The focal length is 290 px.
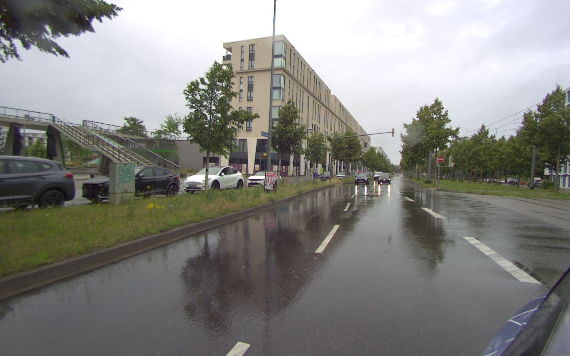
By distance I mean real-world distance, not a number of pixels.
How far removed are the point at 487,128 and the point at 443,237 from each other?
125 feet

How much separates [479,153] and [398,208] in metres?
59.0

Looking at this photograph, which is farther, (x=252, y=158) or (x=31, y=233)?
(x=252, y=158)

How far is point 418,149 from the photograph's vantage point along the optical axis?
148ft

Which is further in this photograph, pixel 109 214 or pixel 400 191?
pixel 400 191

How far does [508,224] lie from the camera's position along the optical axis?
8824 millimetres

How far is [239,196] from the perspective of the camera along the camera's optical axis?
39.5 ft

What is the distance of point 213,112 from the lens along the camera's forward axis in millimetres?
13588

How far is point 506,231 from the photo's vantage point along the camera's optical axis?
7.49 metres

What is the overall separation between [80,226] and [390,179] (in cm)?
4270

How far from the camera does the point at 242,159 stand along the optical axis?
5751cm

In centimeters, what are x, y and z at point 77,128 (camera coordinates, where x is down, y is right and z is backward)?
(-631, -2920, -4226)

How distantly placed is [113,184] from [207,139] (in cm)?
425

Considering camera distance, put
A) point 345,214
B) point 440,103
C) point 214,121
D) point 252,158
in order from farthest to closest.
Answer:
point 252,158
point 440,103
point 214,121
point 345,214

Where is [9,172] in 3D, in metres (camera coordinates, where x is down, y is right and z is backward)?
(-0.06, -7.60, -8.25)

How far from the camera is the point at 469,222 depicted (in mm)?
8818

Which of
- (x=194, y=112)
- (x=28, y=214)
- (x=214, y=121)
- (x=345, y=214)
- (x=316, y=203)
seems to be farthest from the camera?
(x=316, y=203)

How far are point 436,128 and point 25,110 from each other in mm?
50577

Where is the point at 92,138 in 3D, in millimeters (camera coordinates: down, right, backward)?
(-3998, -21703, -33933)

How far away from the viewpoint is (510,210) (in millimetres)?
11620

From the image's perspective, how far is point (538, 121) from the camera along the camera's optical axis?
30575mm

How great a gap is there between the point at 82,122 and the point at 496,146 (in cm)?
6649

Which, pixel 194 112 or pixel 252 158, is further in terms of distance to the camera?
pixel 252 158
